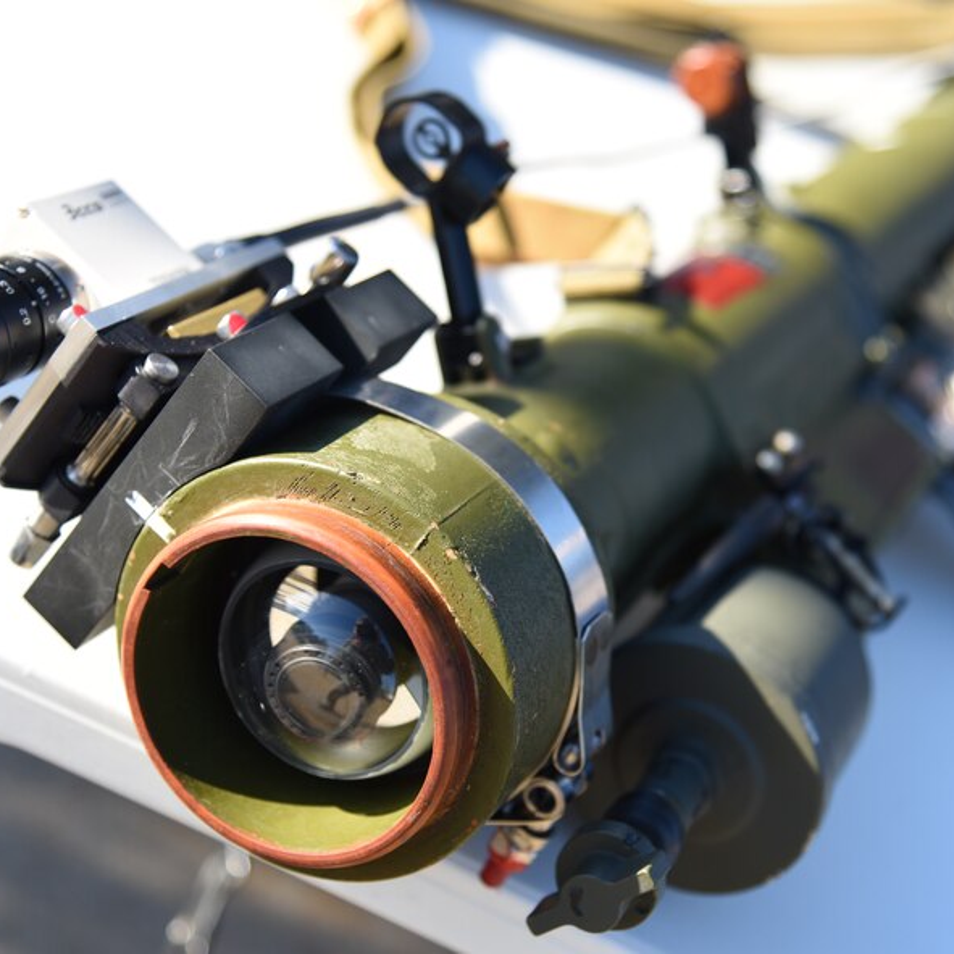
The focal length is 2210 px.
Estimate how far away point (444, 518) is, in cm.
58.8
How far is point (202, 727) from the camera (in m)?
0.625
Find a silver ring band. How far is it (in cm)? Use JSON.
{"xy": [514, 478], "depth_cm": 62.4}
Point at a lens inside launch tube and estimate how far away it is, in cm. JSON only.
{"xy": [322, 669], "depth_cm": 59.5}
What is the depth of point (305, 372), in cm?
61.5
